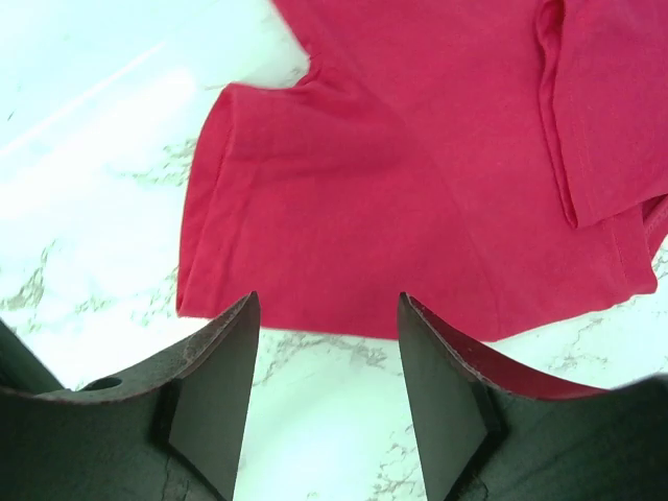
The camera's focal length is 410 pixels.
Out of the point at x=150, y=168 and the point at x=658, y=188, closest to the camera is the point at x=150, y=168.
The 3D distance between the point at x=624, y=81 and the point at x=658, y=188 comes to 2.9 inches.
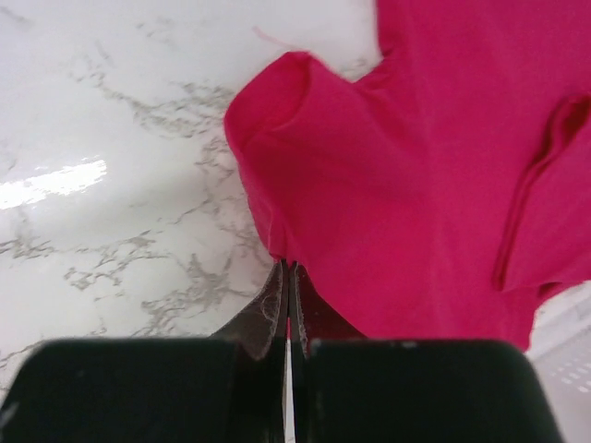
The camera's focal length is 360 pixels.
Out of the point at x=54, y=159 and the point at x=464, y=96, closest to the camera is the point at x=54, y=159.
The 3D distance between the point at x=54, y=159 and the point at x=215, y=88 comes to 2.9 inches.
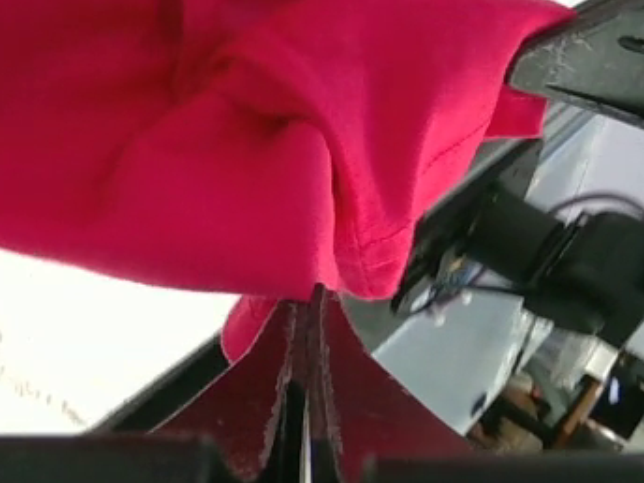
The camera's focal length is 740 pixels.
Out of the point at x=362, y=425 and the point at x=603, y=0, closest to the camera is the point at x=362, y=425.
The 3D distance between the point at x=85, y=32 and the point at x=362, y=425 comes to 6.2 inches.
